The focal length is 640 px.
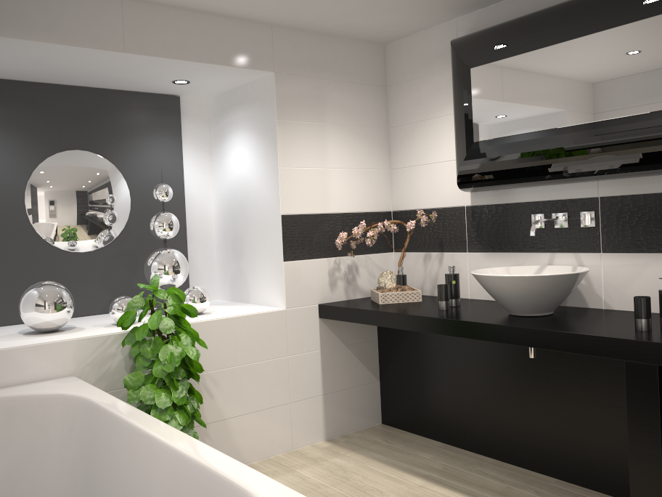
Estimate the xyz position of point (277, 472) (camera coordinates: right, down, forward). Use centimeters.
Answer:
(-29, 122, 353)

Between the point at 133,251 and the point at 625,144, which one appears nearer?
the point at 625,144

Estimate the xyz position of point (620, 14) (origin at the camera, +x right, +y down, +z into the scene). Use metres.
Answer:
(1.26, -1.02, 2.76)

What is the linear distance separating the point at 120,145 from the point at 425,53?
201 cm

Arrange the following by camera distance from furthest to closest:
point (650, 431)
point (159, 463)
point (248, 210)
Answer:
point (248, 210) → point (650, 431) → point (159, 463)

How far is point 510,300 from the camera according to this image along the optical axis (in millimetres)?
3030

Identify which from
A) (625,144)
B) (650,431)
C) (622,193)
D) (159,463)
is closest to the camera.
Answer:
(159,463)

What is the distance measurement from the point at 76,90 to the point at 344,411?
8.44 feet

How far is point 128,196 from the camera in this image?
4076mm

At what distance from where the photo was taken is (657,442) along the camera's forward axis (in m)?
2.36

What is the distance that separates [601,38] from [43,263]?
3204 mm

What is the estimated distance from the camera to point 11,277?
368 centimetres

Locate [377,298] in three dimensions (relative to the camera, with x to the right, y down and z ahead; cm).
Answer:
(28, 30, 389)

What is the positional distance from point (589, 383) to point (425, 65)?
7.02 feet

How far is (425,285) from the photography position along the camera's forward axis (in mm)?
4147

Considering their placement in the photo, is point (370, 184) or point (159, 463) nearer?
point (159, 463)

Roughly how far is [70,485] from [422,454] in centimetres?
189

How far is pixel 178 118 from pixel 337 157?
112 cm

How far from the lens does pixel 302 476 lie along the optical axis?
346cm

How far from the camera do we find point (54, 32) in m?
3.03

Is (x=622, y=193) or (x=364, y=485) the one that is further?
(x=364, y=485)

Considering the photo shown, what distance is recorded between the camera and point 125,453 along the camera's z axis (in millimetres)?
2287

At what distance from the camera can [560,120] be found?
9.91 ft
